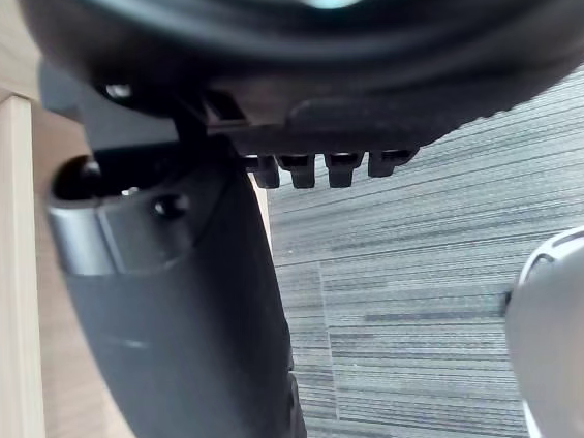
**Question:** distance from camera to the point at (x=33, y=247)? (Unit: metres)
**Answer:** Roughly 0.330 metres from the viewpoint.

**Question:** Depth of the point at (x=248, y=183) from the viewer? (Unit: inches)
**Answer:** Roughly 2.9 inches.

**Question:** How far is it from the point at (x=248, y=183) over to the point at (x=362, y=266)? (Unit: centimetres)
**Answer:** Around 55.8 centimetres.

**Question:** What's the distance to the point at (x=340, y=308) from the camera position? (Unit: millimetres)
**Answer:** Somewhere near 616 millimetres.

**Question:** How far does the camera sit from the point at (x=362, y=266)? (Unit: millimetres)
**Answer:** 601 millimetres or so.

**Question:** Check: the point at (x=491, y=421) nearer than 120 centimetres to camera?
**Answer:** Yes.

